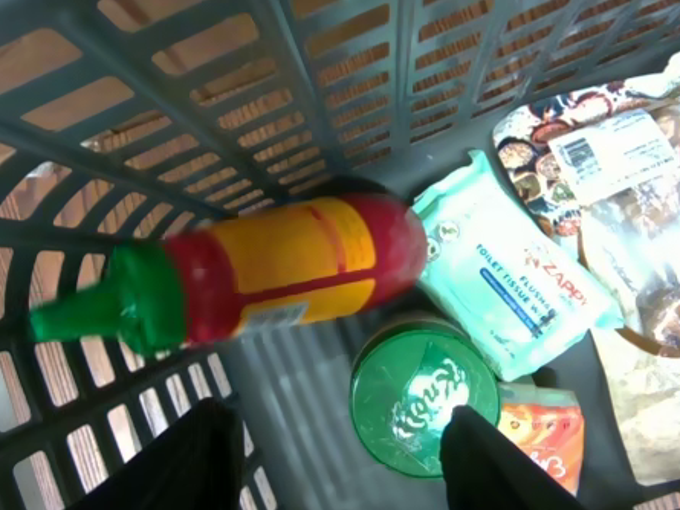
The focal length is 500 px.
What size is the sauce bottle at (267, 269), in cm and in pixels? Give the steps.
Physical size ≈ 17.1 cm
Edge pixels: (30, 317), (425, 238)
Size in pixels = √((425 - 30)² + (317 - 238)²) = 403 px
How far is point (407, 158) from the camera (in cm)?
28.9
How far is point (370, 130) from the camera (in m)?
0.233
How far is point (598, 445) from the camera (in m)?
0.282
